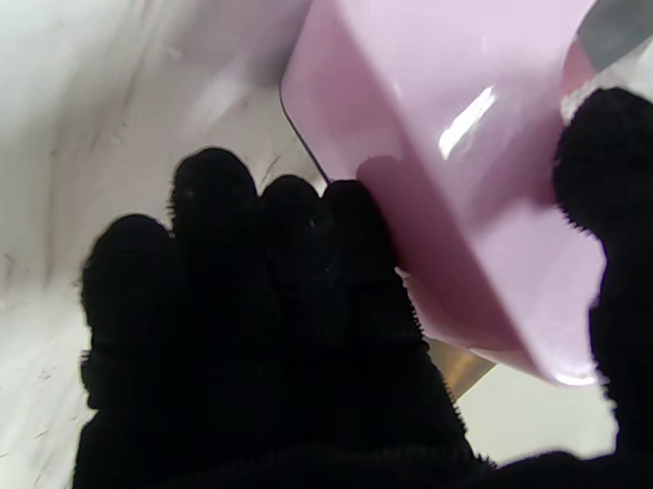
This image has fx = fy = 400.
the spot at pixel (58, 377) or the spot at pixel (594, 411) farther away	The spot at pixel (594, 411)
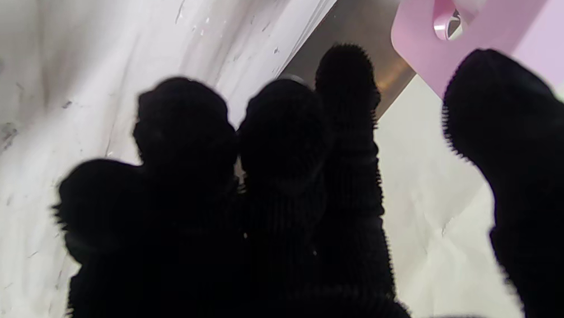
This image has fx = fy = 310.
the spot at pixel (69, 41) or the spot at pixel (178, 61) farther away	The spot at pixel (178, 61)
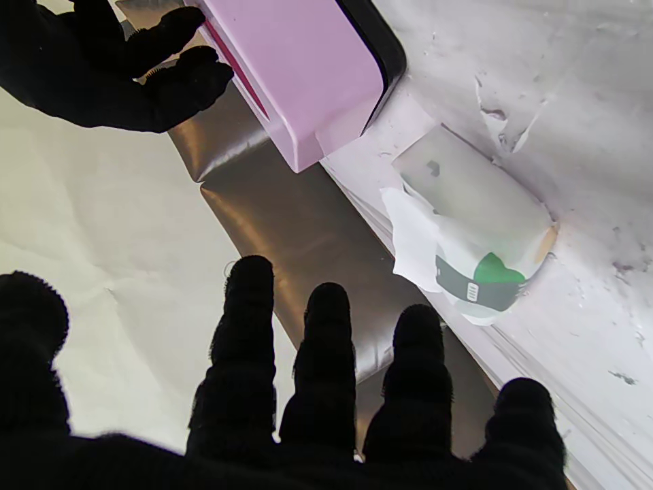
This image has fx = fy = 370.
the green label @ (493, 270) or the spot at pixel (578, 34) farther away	The green label @ (493, 270)
